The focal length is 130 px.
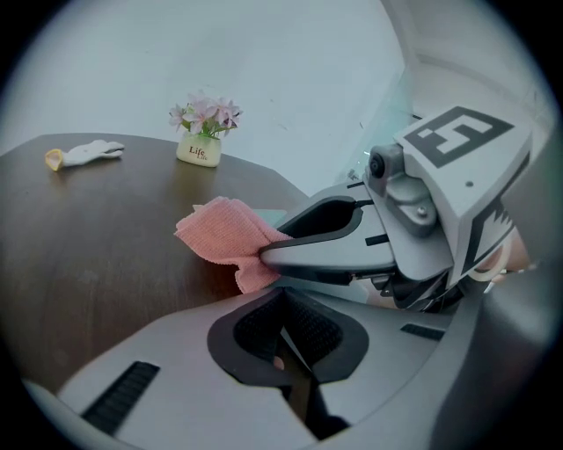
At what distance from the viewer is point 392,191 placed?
3.32 inches

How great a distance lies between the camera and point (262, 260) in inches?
4.97

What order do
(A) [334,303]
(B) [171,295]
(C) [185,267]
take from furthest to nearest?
(C) [185,267]
(B) [171,295]
(A) [334,303]

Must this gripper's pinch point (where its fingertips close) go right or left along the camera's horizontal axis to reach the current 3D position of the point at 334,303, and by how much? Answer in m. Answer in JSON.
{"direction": "right", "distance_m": 0.018}

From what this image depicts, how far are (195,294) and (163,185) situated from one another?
0.667 ft

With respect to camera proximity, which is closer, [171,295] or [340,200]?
[171,295]

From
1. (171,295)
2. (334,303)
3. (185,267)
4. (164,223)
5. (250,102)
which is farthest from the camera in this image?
(250,102)

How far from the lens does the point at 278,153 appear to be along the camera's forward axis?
2.381 ft

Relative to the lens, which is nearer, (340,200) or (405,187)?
(405,187)

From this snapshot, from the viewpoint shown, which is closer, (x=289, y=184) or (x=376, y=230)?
(x=376, y=230)

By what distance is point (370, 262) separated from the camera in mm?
81

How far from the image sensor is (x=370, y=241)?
0.294 ft

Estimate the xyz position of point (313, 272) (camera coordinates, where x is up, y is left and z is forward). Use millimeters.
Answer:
(-39, -24, 105)

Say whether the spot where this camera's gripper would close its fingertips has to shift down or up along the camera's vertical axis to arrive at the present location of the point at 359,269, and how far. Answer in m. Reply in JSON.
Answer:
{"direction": "up", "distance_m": 0.021}

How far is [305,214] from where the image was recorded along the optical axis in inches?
5.25

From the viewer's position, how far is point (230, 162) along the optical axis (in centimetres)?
48.2

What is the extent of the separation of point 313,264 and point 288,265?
0.072ft

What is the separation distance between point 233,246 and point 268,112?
2.360 feet

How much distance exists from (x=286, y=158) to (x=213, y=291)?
0.82 meters

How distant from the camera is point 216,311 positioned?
51mm

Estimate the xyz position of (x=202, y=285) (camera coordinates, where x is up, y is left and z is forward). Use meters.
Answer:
(-0.055, 0.073, 0.104)

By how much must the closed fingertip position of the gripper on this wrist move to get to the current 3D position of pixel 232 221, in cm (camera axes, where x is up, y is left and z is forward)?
(5.7, 5.4, 0.4)

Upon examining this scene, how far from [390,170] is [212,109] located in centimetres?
33.8

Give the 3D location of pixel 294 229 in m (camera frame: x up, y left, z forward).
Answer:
(-0.005, -0.011, 0.138)

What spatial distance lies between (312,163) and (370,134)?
0.83m

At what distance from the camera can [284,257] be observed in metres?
0.11

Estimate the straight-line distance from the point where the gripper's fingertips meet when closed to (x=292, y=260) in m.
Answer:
0.02
